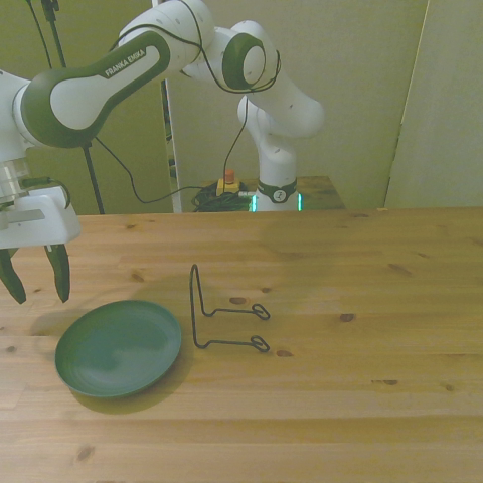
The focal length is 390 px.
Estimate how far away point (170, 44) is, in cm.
65.1
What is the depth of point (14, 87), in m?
0.56
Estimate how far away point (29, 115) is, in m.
0.49
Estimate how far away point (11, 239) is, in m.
0.58
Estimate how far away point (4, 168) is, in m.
0.54
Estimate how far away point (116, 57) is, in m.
0.55
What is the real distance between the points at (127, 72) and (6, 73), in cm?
16.5
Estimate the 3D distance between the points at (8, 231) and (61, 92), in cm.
22.6
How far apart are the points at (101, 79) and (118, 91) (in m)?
0.03
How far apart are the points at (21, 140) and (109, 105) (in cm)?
14.2
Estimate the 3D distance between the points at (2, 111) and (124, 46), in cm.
19.0
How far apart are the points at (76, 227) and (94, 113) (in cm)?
16.6
